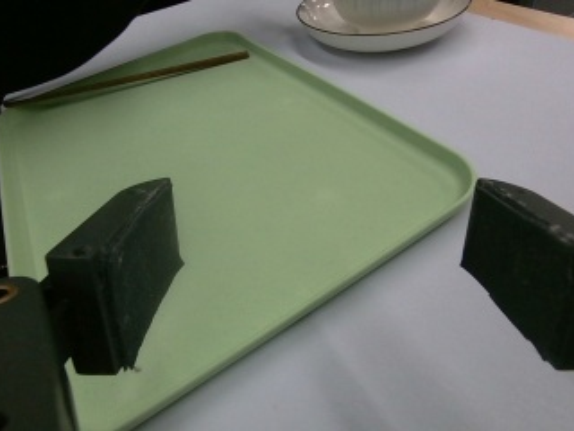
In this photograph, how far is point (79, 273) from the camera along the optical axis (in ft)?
0.233

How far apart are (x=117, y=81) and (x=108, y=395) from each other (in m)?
0.335

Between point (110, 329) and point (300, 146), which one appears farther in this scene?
point (300, 146)

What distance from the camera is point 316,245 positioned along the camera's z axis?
225 mm

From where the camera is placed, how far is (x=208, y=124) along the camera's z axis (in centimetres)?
33.8

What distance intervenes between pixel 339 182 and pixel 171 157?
13.9 cm

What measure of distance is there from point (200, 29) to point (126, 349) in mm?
535

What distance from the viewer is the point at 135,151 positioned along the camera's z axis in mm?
325

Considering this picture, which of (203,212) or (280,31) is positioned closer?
(203,212)

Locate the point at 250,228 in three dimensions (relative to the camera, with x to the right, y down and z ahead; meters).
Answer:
(-0.022, 0.008, 0.242)

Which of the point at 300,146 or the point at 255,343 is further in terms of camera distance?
the point at 300,146

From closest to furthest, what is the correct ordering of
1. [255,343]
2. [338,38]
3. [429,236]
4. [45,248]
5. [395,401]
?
[395,401] < [255,343] < [429,236] < [45,248] < [338,38]

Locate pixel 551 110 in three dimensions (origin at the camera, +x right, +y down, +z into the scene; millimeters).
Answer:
(201, -80, 287)

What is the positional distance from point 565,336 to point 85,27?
462 millimetres

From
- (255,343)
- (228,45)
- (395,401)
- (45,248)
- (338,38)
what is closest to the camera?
(395,401)

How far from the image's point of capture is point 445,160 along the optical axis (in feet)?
0.830

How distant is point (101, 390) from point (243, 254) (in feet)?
0.316

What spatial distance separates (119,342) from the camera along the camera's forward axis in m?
0.077

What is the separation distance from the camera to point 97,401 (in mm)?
181

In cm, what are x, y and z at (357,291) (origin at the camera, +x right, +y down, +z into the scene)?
(3.7, 4.0, 20.3)

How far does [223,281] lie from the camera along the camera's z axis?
0.217 metres

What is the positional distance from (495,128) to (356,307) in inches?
7.24

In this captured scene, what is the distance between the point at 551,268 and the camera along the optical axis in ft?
0.242
